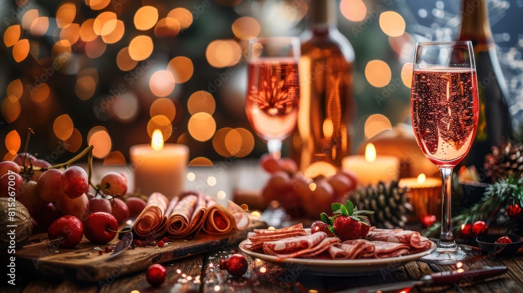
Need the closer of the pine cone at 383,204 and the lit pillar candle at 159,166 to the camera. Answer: The pine cone
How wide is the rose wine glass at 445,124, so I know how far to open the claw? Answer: 6.5 centimeters
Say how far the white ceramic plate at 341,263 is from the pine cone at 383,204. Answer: 25.6 centimeters
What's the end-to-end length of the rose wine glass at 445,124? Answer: 22.3 centimeters
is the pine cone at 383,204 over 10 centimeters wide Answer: No
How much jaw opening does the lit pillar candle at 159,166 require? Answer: 7.9 centimeters
